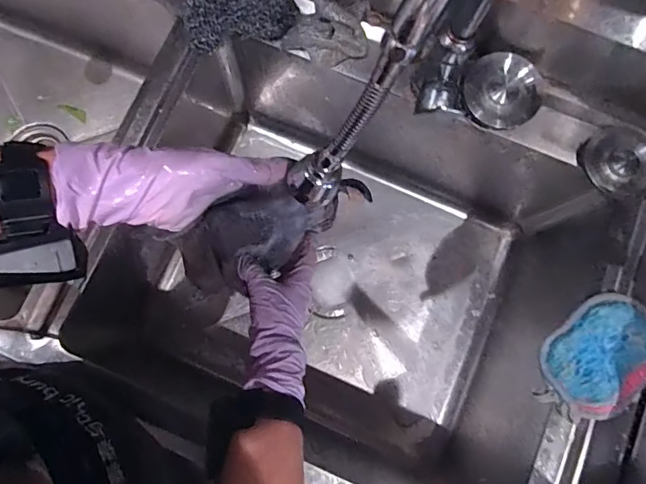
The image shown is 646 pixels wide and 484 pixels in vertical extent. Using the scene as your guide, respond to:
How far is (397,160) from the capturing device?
0.725 m

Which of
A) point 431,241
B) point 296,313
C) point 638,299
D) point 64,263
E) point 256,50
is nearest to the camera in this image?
point 64,263

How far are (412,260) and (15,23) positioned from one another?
80.3 cm

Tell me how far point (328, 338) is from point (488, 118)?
396mm

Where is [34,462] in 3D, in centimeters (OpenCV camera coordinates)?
(-17.5, 13.3, 26.4)

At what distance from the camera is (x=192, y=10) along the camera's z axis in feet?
1.664

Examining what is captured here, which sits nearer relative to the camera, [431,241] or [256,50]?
[256,50]

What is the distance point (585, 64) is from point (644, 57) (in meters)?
0.050

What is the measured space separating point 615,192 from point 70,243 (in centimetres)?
55.4

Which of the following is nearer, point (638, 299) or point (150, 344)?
point (638, 299)

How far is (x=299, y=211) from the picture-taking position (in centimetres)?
39.4

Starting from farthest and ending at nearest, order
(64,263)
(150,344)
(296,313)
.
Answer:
(150,344) → (296,313) → (64,263)

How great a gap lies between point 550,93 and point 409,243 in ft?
0.999

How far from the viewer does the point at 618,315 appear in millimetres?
484

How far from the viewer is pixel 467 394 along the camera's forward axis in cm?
68.2

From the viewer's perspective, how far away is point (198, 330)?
709 millimetres

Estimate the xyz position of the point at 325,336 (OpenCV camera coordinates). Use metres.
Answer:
(0.002, 0.150, 0.722)

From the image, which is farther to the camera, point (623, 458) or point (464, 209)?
point (464, 209)

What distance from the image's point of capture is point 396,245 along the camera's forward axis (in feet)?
2.488

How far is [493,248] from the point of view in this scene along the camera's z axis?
76.0 cm

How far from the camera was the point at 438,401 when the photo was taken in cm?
71.0

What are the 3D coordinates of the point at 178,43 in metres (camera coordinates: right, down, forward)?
(-0.170, -0.233, 0.522)

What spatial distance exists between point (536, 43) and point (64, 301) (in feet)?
1.921
